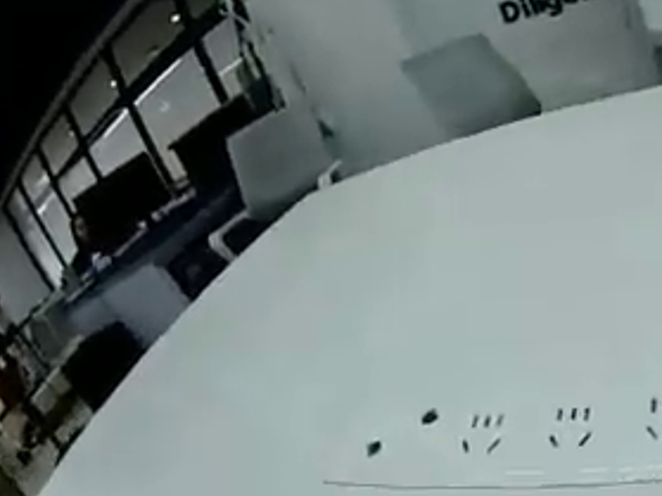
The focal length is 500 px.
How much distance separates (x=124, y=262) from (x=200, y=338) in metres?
1.801

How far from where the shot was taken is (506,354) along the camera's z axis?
9.92 inches

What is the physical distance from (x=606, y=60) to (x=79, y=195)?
8.833 feet

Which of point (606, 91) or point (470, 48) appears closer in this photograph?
point (470, 48)

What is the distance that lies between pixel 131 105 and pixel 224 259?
8.812ft

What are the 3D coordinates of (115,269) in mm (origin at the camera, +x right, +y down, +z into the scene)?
(-1015, 62, 2179)

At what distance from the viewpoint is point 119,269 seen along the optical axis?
6.904 feet

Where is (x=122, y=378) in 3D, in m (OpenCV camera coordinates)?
(-1.097, 0.593, 2.341)

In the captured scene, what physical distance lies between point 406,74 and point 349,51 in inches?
27.55

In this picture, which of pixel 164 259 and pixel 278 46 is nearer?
pixel 164 259

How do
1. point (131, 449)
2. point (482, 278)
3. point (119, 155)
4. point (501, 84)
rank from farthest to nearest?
point (119, 155)
point (501, 84)
point (131, 449)
point (482, 278)

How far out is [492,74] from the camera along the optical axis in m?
1.679

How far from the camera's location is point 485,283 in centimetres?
33.1

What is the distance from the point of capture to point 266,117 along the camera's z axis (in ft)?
7.220

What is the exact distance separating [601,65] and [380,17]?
1005 millimetres

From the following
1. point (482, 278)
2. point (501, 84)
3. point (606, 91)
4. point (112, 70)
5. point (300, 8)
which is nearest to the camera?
point (482, 278)

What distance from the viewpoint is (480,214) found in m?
0.445

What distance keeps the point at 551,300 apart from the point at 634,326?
62 millimetres

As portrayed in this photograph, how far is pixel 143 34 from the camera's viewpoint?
366.3 cm

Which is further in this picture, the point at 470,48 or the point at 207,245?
the point at 207,245

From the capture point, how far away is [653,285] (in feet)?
0.758

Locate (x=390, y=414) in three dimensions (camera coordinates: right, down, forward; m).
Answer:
(0.030, 0.090, 0.262)

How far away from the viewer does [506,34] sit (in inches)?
81.74
